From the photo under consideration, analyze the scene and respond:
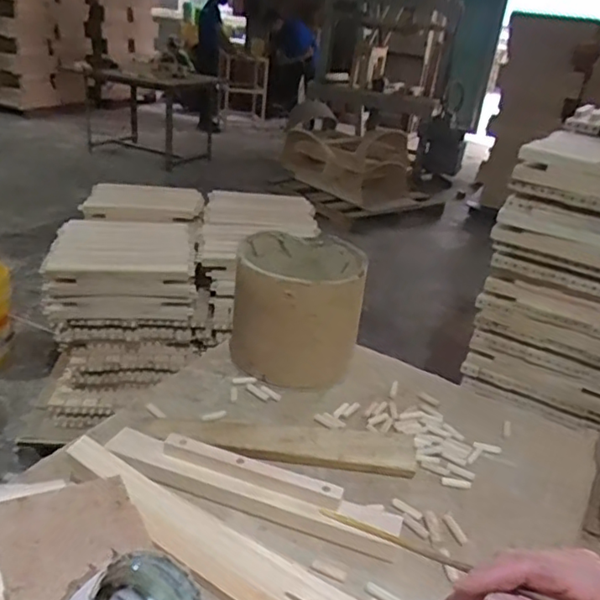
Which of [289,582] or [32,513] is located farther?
[289,582]

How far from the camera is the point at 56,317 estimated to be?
67.11 inches

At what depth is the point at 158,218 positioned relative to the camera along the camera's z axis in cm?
212.6

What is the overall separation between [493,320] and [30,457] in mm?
1456

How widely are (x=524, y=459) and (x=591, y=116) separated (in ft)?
5.119

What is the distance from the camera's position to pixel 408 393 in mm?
961

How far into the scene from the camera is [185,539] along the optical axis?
56.4cm

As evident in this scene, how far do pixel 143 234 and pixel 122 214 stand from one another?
0.327m

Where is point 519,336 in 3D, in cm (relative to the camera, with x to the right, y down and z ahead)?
(62.1, 10.2, 165.9)

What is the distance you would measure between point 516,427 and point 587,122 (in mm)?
1405

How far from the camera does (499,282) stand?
1631 mm

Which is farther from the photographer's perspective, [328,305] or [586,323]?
[586,323]

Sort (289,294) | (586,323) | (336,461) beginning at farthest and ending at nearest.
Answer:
(586,323), (289,294), (336,461)

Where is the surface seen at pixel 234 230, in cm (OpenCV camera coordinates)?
(-22.0, -23.4, 197.1)

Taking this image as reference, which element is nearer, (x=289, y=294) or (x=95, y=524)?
(x=95, y=524)

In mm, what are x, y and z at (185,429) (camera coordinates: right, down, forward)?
(-152, 172, 780)

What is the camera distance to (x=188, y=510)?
1.949ft

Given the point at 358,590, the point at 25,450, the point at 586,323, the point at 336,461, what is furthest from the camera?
the point at 25,450

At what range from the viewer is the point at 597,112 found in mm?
2027

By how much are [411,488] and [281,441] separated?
18.1 centimetres

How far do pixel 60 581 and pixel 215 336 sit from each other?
1460mm

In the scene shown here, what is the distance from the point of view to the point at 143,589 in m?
0.413

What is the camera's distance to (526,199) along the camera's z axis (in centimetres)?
152.0
